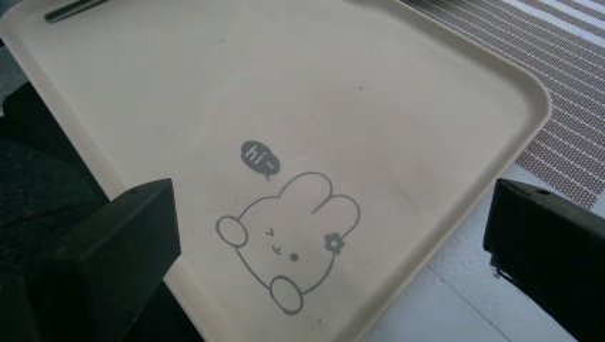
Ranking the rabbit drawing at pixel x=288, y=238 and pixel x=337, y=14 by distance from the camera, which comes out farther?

Pixel x=337, y=14, it's more distant.

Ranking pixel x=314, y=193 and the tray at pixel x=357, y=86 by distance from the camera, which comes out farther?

The tray at pixel x=357, y=86, it's more distant.

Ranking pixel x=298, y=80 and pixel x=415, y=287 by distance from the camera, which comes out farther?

Pixel x=298, y=80, it's more distant.

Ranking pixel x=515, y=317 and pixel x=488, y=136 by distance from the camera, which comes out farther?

Pixel x=488, y=136, it's more distant.

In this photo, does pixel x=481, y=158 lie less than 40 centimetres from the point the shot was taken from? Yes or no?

Yes

